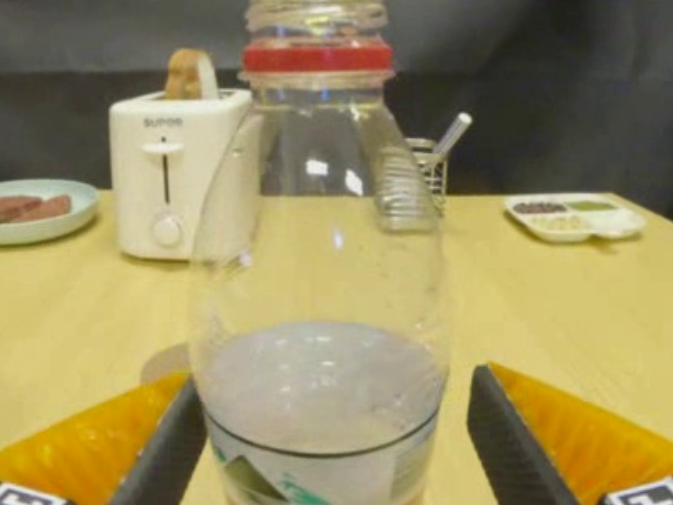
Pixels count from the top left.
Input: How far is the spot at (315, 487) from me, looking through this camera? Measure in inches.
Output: 4.8
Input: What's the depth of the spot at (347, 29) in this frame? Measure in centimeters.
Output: 10.7
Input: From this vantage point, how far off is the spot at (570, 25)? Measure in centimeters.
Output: 78.5
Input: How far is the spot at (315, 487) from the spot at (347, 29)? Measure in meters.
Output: 0.121
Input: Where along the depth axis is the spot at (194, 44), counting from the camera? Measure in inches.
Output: 29.7
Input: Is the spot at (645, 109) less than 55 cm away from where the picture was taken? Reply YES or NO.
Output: NO
